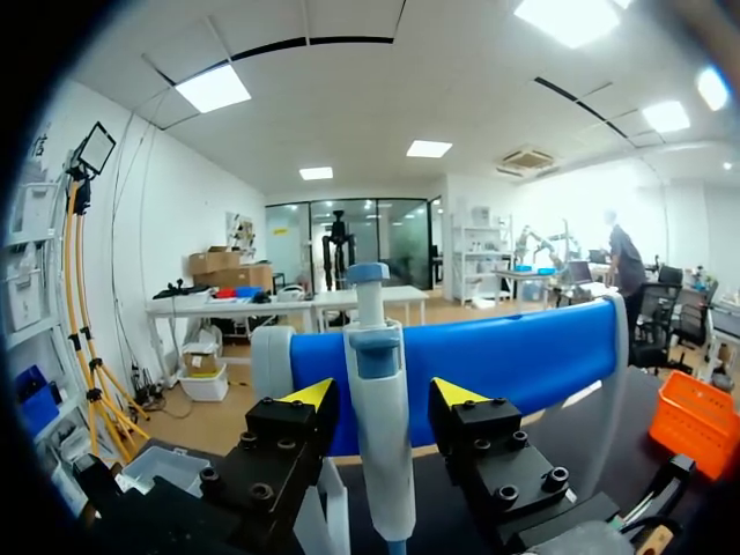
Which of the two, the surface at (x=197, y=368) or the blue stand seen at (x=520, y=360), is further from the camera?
The surface at (x=197, y=368) is deeper.
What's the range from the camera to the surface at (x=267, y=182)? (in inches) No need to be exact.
Its depth is about 170 inches.
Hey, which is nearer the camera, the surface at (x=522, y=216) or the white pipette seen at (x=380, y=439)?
That would be the white pipette seen at (x=380, y=439).
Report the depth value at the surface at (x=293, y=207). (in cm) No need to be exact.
Depth: 542 centimetres.
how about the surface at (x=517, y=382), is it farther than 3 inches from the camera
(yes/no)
Yes.
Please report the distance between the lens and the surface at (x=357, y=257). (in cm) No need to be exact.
Depth: 575 centimetres.
